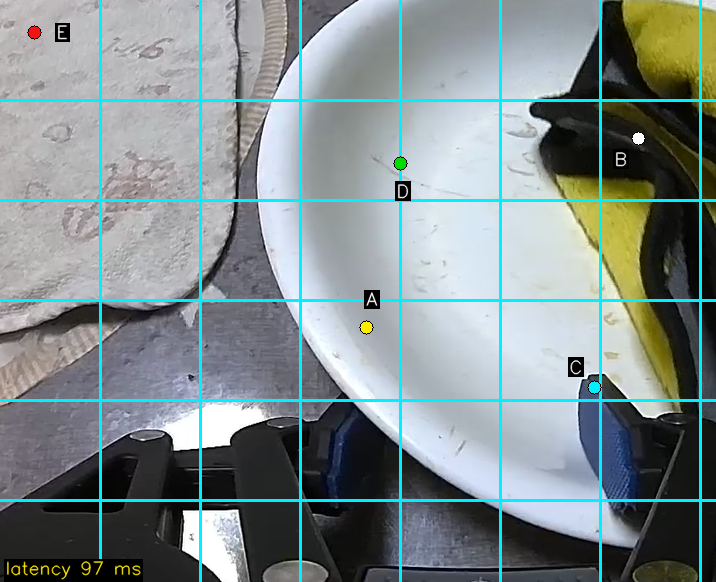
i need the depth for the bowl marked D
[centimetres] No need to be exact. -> about 21 centimeters
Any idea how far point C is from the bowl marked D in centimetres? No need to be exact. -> about 11 centimeters
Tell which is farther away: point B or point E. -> point E
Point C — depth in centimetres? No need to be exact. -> about 13 centimeters
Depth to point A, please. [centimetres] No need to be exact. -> about 15 centimeters
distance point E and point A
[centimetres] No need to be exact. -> about 26 centimeters
